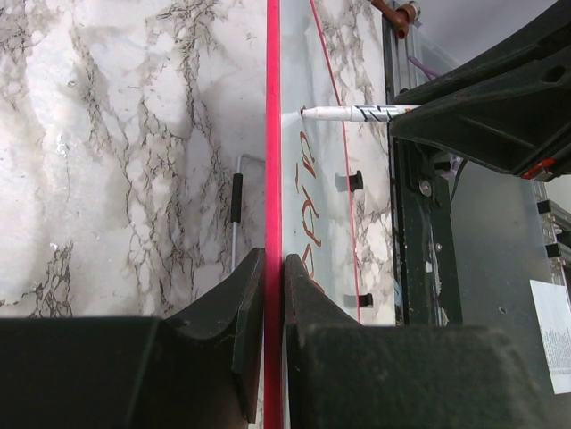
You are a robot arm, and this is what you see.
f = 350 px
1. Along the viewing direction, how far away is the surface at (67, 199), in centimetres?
27.4 centimetres
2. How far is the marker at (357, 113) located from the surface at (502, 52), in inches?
3.3 inches
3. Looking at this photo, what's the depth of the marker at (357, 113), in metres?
0.213 metres
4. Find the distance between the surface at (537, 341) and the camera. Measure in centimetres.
65.6 centimetres
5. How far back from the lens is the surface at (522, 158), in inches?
8.1 inches
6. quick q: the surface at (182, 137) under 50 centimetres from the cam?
Yes
